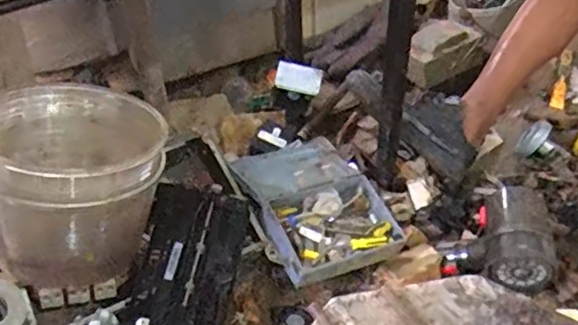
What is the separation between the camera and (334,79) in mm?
1449

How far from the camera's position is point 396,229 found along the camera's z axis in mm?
1074

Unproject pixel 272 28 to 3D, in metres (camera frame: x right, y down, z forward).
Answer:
(-0.042, -0.328, 1.465)

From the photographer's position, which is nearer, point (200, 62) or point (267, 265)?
point (267, 265)

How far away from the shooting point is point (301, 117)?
1.367 m

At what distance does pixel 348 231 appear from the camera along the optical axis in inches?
41.73

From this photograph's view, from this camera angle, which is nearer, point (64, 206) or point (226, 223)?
point (64, 206)

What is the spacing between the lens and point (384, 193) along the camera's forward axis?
1.194 meters

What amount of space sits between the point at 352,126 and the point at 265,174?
0.294 metres

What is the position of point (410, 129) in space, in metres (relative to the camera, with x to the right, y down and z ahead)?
(0.231, -0.064, 1.172)

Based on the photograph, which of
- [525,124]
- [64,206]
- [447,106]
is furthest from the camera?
[525,124]

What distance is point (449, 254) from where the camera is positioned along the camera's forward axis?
104.8cm

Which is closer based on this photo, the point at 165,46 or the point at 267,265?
the point at 267,265

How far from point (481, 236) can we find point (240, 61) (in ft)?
2.432

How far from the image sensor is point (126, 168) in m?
0.834

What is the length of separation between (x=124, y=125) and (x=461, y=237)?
634 millimetres

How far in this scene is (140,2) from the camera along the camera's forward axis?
1.295 m

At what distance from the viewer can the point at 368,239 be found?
102.6 cm

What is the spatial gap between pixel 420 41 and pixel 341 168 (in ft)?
1.398

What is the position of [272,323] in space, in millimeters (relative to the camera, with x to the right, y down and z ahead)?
(-29, 275, 1026)

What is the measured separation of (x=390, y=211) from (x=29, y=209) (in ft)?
2.108

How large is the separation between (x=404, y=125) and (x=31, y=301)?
0.737 metres

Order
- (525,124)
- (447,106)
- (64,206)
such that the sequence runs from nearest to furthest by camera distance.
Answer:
1. (64,206)
2. (447,106)
3. (525,124)
